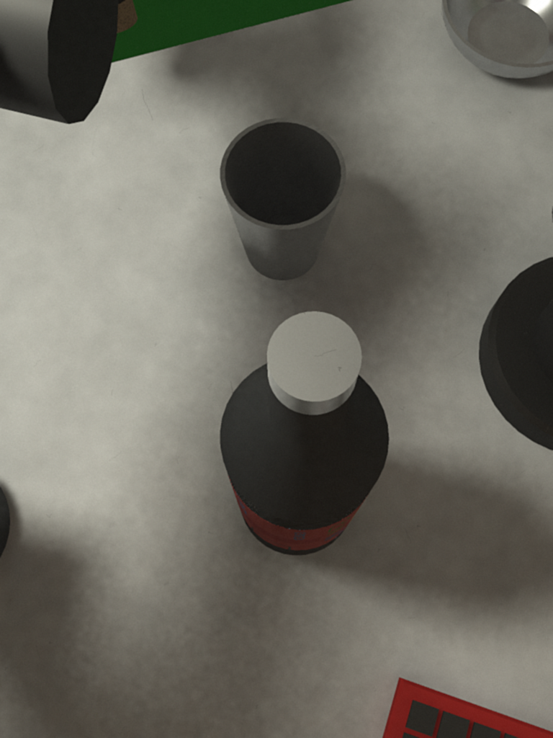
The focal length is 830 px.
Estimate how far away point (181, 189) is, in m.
0.617
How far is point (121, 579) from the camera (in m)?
0.534
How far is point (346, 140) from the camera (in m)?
0.629
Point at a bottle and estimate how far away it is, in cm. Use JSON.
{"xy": [304, 436], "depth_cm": 30.4}
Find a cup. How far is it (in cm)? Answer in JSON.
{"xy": [282, 192], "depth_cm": 58.3}
